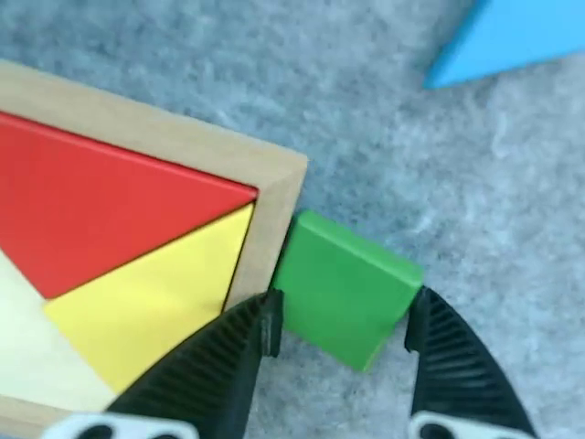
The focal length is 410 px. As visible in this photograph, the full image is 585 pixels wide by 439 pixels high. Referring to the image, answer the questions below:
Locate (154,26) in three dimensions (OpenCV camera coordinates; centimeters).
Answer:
(-3.4, -4.4, 9.5)

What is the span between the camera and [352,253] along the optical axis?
10.6cm

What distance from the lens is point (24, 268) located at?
0.360 ft

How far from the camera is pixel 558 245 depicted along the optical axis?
0.369ft

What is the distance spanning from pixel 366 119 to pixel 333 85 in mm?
12

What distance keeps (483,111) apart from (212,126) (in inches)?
2.59

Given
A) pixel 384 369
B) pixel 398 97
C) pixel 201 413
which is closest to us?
pixel 201 413

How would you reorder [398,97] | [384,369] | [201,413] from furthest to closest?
[384,369] → [398,97] → [201,413]

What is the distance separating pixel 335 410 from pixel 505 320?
6.1 centimetres

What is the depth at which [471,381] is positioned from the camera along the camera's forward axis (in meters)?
0.09

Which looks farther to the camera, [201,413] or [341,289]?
[341,289]

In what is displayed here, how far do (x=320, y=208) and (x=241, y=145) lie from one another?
2.7 cm

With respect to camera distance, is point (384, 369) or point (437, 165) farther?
point (384, 369)

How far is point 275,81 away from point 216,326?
0.06 m

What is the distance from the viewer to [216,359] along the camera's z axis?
3.55 inches

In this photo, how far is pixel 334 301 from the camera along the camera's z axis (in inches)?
4.47

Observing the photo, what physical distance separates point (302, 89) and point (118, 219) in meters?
0.06

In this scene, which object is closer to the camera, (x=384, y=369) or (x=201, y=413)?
(x=201, y=413)

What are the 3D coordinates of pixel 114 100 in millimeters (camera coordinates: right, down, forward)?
(-44, -28, 96)

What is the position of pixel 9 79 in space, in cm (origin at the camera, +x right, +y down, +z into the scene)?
(-6.6, -3.1, 9.2)

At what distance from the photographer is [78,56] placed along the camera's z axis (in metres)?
0.10

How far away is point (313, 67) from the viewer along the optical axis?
0.10 metres

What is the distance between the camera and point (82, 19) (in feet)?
0.31
